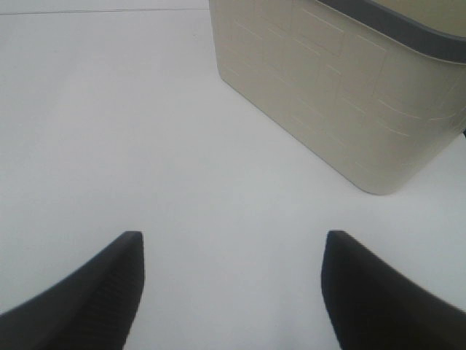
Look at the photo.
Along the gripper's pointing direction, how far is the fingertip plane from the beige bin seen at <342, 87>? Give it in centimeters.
24.8 cm.
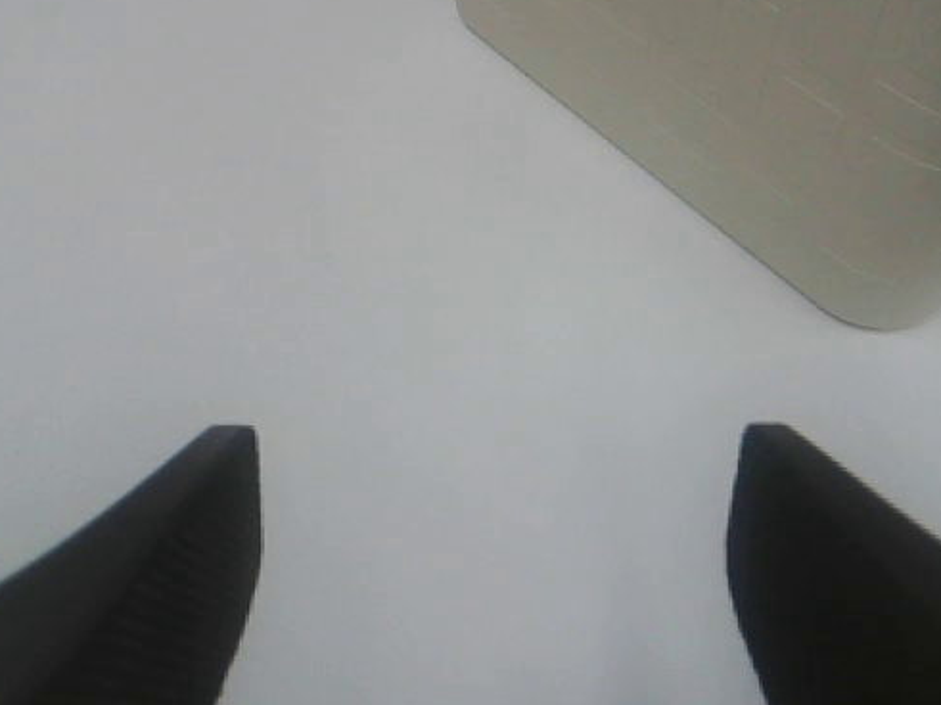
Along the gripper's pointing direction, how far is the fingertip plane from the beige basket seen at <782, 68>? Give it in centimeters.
25.2 cm.
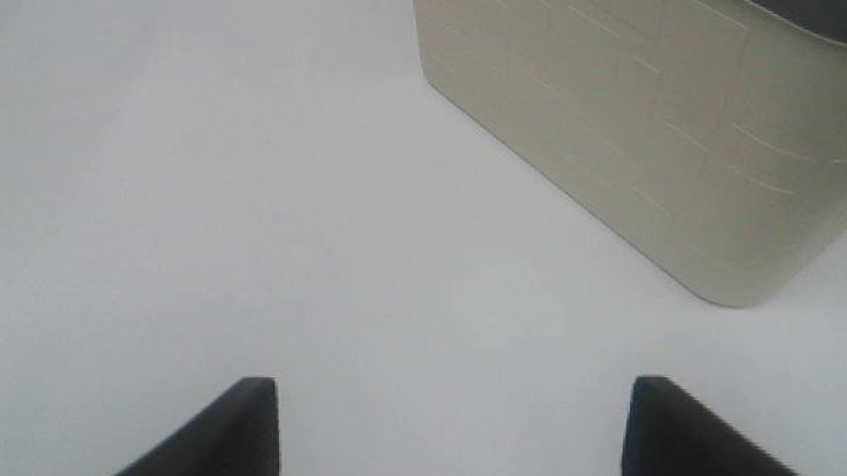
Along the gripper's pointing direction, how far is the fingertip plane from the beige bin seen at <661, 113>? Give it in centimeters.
25.2 cm.
